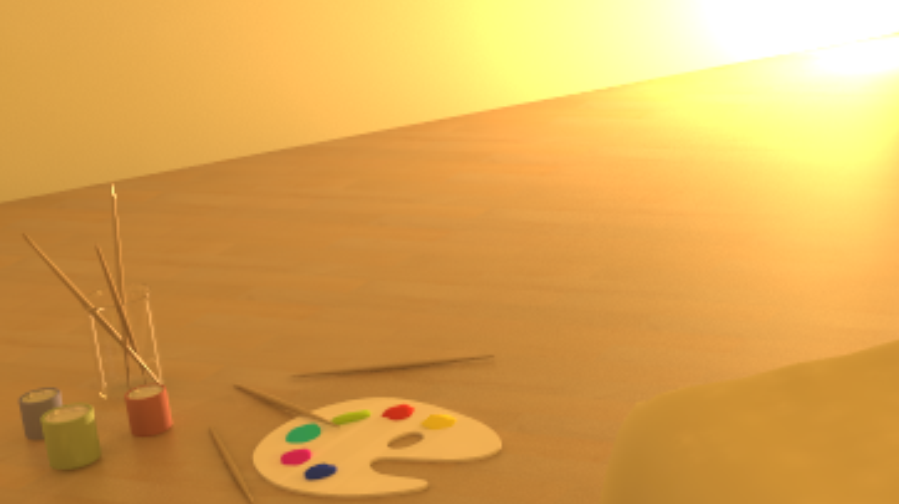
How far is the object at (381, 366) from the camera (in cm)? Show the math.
Edges: (303, 376), (492, 356)
Physical span ~ 29.4 cm
Span in pixels = sqrt((492 - 303)**2 + (376 - 356)**2) = 190 px
Focal length ~ 2200 px
Distance = focal length * physical span / span in pixels = 2200 * 29.4 / 190 = 340.4 cm
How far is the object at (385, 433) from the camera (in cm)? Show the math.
Edges: (253, 450), (501, 448)
Physical span ~ 35.0 cm
Span in pixels = sqrt((501 - 253)**2 + (450 - 448)**2) = 248 px
Distance = focal length * physical span / span in pixels = 2200 * 35.0 / 248 = 310.5 cm
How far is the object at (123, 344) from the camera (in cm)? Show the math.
Edges: (114, 301), (135, 396)
Physical span ~ 15.1 cm
Span in pixels = sqrt((135 - 114)**2 + (396 - 301)**2) = 97 px
Distance = focal length * physical span / span in pixels = 2200 * 15.1 / 97 = 342.5 cm
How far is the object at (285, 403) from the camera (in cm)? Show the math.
Edges: (233, 387), (335, 425)
Physical span ~ 16.3 cm
Span in pixels = sqrt((335 - 233)**2 + (425 - 387)**2) = 109 px
Distance = focal length * physical span / span in pixels = 2200 * 16.3 / 109 = 329.0 cm
